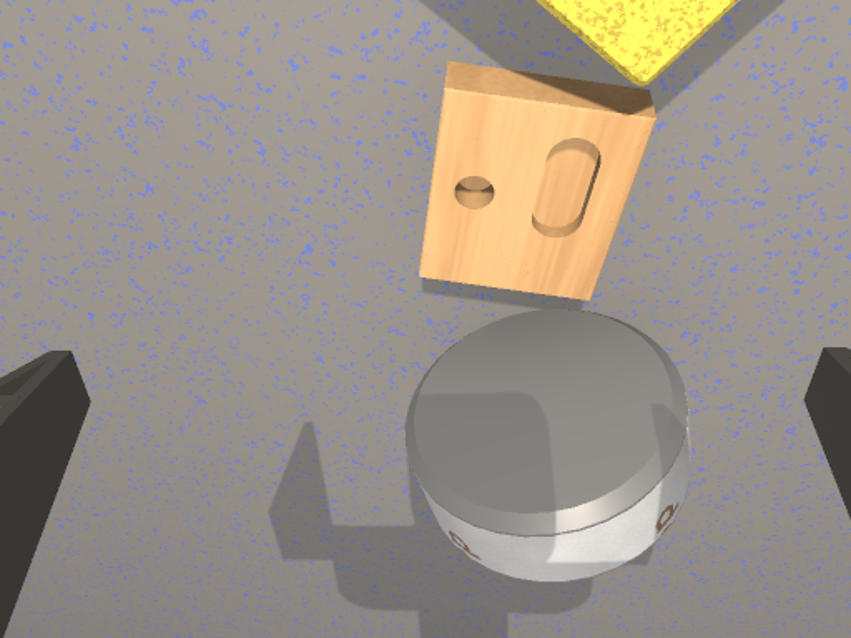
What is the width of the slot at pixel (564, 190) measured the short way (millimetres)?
14 mm
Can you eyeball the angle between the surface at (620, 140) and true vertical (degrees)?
90 degrees
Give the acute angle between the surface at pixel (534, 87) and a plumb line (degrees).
0 degrees
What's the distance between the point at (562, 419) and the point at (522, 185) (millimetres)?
68 mm
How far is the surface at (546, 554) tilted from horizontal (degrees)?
2 degrees
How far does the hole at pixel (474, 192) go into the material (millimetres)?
9 mm
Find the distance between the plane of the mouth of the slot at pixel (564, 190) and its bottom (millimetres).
5 mm
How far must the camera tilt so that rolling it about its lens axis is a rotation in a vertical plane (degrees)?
45 degrees
